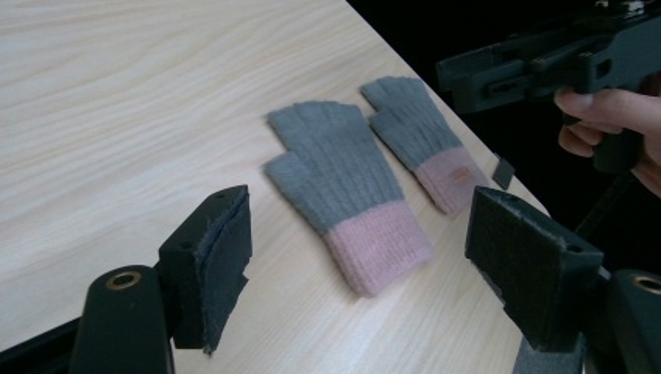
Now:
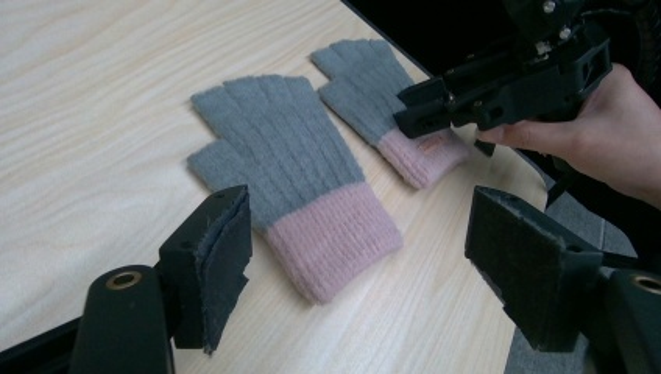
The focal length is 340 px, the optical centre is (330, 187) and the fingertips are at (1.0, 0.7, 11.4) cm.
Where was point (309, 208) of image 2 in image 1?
[361, 217]
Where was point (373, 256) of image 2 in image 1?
[411, 262]
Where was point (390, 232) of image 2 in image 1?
[424, 245]
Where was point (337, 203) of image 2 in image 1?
[383, 215]
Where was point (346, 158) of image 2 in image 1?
[390, 178]
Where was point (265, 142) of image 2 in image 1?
[327, 158]
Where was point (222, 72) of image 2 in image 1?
[291, 94]
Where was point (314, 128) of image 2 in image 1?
[364, 150]
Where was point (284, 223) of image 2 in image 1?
[343, 227]
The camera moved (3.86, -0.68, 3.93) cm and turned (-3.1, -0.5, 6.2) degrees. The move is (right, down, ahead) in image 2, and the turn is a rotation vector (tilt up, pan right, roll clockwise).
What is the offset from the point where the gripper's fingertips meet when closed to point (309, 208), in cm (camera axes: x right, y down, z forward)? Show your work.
In image 1: (361, 217)
Lens distortion: small
Corrected for the turn = (361, 217) rotated by (3.1, 0.5, -6.2) degrees = (366, 195)
Parallax in x = 366 - 309 = 57 px
Pixels from centre = 366 - 330 = 36 px
Depth = (focal length * move right - pixels from centre * move ahead) / parallax = (340 * 3.86 - 36 * 3.93) / 57 = (1312.4 - 141.48) / 57 = 1170.92 / 57 = 20.5 cm
Right of the camera = (x - centre x) * depth / focal length = (309 - 330) * 20.5 / 340 = -1.3 cm
Down from the camera = (y - centre y) * depth / focal length = (208 - 187) * 20.5 / 340 = 1.3 cm
Offset = (right, down, depth) - fingertips = (-1.3, 1.3, 20.5) - (1.0, 0.7, 11.4) = (-2.3, 0.6, 9.1) cm
Would the fingertips close on that exact spot? no
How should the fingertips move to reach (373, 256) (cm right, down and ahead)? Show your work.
In image 1: (411, 262)
Lens distortion: small
Corrected for the turn = (411, 262) rotated by (3.1, 0.5, -6.2) degrees = (420, 234)
Parallax in x = 420 - 373 = 47 px
Pixels from centre = 420 - 330 = 90 px
Depth = (focal length * move right - pixels from centre * move ahead) / parallax = (340 * 3.86 - 90 * 3.93) / 47 = (1312.4 - 353.7) / 47 = 958.7 / 47 = 20.4 cm
Right of the camera = (x - centre x) * depth / focal length = (373 - 330) * 20.4 / 340 = 2.6 cm
Down from the camera = (y - centre y) * depth / focal length = (256 - 187) * 20.4 / 340 = 4.1 cm
Offset = (right, down, depth) - fingertips = (2.6, 4.1, 20.4) - (1.0, 0.7, 11.4) = (1.6, 3.4, 9.0) cm
Would the fingertips close on that exact spot? no
